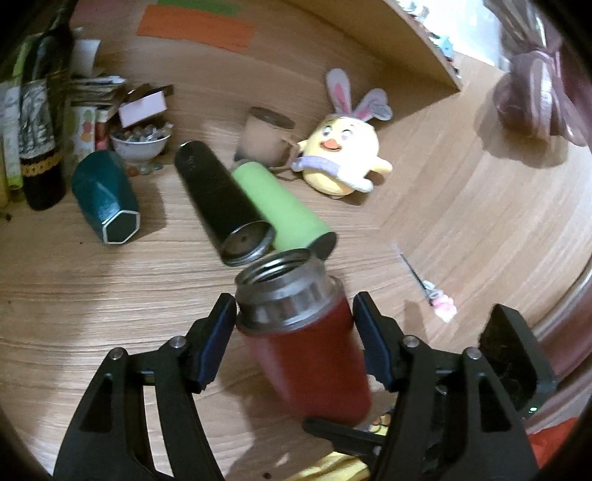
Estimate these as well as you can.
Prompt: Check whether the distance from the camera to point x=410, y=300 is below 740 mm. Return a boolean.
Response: True

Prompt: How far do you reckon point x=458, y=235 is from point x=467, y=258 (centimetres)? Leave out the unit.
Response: 4.4

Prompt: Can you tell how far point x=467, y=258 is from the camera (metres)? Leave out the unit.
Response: 0.318

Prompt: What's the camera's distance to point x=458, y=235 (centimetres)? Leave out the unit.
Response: 33.3

